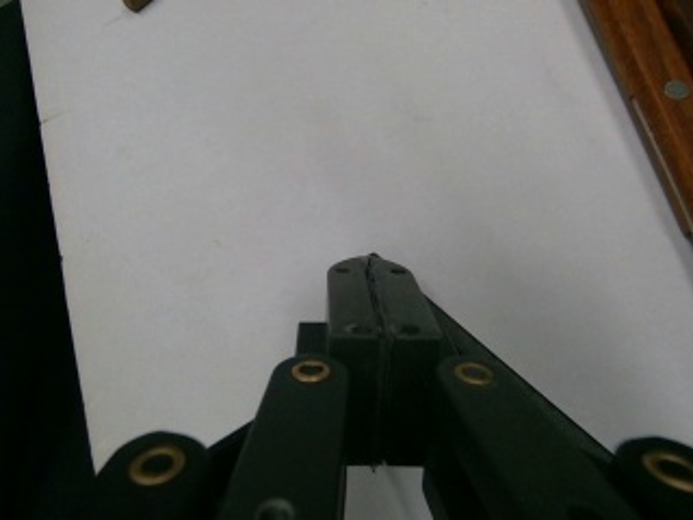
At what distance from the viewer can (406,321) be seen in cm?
7.4

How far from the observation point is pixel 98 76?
0.149 metres

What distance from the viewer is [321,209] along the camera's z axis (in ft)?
0.410

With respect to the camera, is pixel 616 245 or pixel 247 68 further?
pixel 247 68

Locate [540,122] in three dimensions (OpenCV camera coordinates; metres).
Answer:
(0.053, -0.038, 0.133)

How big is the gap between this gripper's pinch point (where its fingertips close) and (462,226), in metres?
0.032

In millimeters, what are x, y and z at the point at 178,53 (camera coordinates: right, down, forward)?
(-55, -68, 151)

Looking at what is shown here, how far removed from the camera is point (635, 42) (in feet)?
0.432

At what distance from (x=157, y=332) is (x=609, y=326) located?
0.106 m

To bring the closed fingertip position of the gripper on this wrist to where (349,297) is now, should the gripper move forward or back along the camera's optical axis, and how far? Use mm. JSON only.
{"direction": "back", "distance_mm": 30}

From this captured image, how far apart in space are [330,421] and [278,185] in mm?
84

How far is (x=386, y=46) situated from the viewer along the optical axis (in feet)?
0.486

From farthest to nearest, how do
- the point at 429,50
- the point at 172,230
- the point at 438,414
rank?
the point at 429,50
the point at 172,230
the point at 438,414

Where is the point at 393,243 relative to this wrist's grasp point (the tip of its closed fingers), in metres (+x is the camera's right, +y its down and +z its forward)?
(0.010, -0.011, 0.007)

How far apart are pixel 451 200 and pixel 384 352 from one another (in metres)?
0.064

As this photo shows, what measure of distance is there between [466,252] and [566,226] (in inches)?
1.02

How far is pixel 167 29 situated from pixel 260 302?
4.16 inches

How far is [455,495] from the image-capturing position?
0.063 m

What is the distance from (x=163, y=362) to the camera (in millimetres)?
110

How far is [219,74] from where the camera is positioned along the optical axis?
147mm

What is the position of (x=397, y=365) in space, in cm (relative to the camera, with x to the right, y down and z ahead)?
(0.7, 1.6, 7.1)

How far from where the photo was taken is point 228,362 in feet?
0.358

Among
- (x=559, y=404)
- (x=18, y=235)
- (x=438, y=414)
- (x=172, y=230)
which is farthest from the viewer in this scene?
(x=18, y=235)

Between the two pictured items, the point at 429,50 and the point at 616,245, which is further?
the point at 429,50

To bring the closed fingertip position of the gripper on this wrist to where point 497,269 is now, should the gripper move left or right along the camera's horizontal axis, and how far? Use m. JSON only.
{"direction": "right", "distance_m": 0.034}

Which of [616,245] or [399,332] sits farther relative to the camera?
[616,245]

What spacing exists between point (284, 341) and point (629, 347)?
0.077 m
